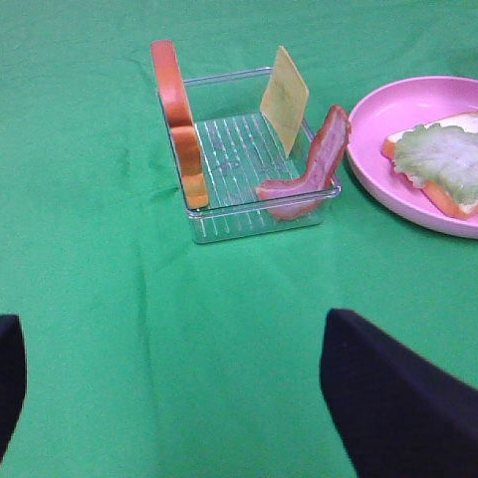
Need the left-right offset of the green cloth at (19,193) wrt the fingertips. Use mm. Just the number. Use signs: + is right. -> -151
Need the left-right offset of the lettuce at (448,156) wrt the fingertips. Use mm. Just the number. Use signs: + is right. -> +248
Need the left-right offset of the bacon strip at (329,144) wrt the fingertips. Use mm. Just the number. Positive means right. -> +141
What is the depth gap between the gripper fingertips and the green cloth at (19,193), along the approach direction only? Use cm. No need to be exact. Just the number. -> 38
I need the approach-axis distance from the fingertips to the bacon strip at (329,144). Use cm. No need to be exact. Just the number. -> 32
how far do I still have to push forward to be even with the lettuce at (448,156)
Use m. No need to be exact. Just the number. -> 0.32
